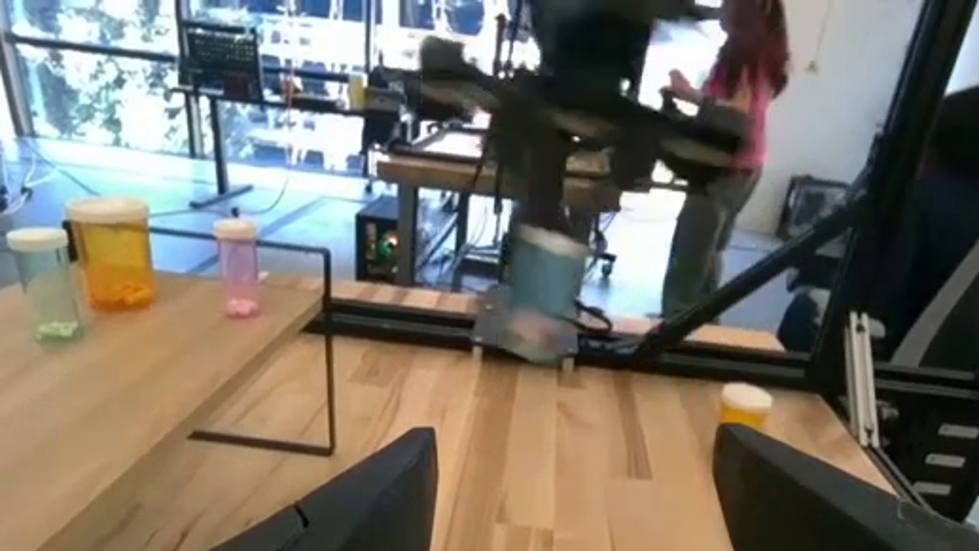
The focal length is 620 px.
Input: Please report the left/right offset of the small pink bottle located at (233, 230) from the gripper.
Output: 195 millimeters to the left
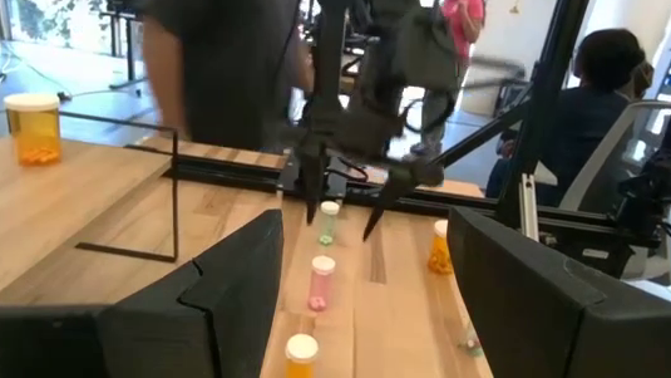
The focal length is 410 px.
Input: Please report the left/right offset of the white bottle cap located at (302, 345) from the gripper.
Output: 32 millimeters to the left
